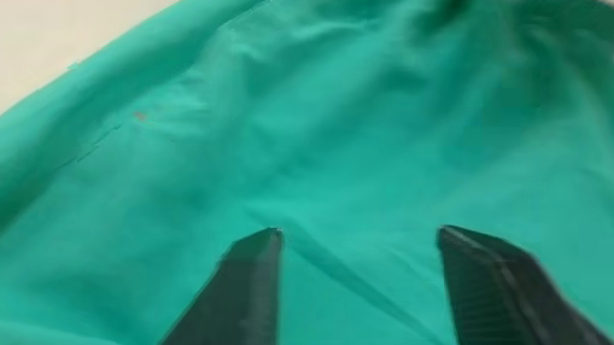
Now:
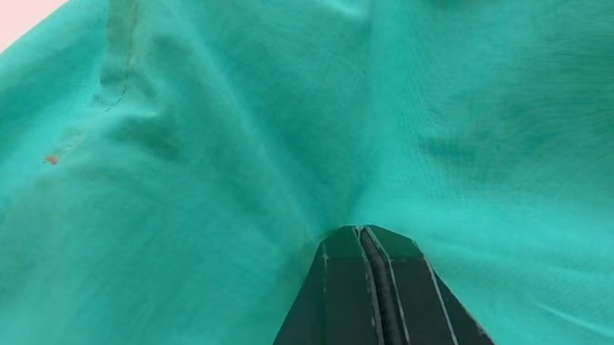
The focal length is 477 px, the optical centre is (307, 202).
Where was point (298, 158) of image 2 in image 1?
[224, 179]
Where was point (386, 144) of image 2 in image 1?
[275, 177]
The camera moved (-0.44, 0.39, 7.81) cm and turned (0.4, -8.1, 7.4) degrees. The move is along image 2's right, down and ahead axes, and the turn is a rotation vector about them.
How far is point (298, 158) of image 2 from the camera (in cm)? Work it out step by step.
In image 1: (224, 179)
Lens distortion: small
Corrected for the turn = (224, 179) rotated by (-0.4, 8.1, -7.4) degrees = (290, 189)
Shift in y = 189 - 158 = 31 px
Pixels from centre = 189 - 202 = -13 px
Depth = (focal length * move down - pixels from centre * move ahead) / shift = (477 * 0.39 - (-13) * 7.81) / 31 = (186.03 - (-101.53)) / 31 = 287.56 / 31 = 9.3 cm
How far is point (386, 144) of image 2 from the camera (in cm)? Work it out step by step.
In image 1: (275, 177)
Lens distortion: small
Corrected for the turn = (275, 177) rotated by (-0.4, 8.1, -7.4) degrees = (340, 180)
Shift in x = 340 - 386 = -46 px
Pixels from centre = 340 - 307 = 33 px
Depth = (focal length * move right - pixels from centre * move ahead) / shift = (477 * (-0.44) - 33 * 7.81) / (-46) = (-209.88 - 257.73) / (-46) = -467.61 / (-46) = 10.2 cm
